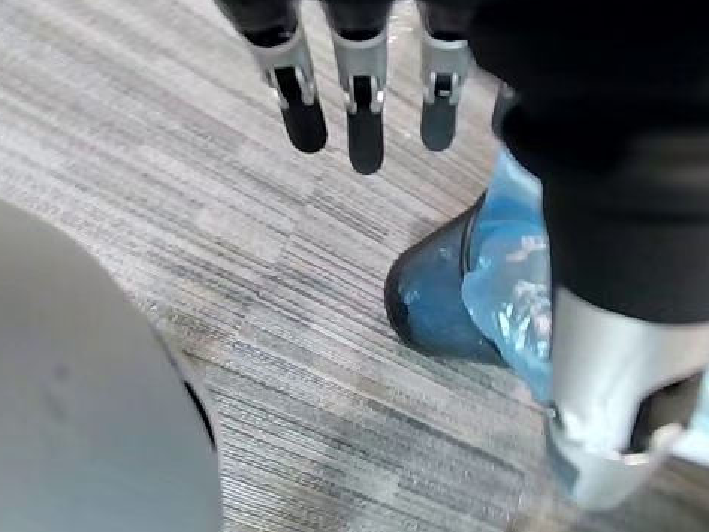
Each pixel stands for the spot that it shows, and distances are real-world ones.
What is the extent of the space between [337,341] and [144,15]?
0.487 metres

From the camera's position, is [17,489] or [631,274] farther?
[17,489]

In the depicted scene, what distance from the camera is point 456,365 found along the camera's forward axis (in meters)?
0.652

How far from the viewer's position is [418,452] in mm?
609

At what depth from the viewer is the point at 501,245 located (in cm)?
34.4

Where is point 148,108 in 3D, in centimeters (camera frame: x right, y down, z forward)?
(-24.9, -19.4, 57.7)

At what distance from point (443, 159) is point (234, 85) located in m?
0.328

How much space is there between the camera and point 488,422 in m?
0.654

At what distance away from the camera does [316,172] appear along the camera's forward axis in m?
0.634

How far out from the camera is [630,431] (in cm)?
7.5

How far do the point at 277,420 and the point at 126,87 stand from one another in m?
0.441

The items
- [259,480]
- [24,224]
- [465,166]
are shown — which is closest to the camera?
[24,224]

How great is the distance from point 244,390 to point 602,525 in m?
0.578

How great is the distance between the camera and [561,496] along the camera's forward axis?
0.667 metres

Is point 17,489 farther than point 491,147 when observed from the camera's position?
No

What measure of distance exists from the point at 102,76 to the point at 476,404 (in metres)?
0.646

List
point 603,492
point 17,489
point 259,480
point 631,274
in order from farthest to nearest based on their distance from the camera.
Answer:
1. point 259,480
2. point 17,489
3. point 603,492
4. point 631,274

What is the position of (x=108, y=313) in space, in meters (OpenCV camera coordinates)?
(-0.082, 0.016, 0.163)

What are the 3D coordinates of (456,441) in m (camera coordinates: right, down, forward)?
(0.144, 0.244, 0.631)

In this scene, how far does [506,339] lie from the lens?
0.337 m

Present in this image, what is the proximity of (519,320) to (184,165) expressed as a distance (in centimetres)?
44.7

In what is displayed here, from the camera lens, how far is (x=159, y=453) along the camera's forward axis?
154 millimetres

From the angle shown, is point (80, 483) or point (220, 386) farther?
point (220, 386)
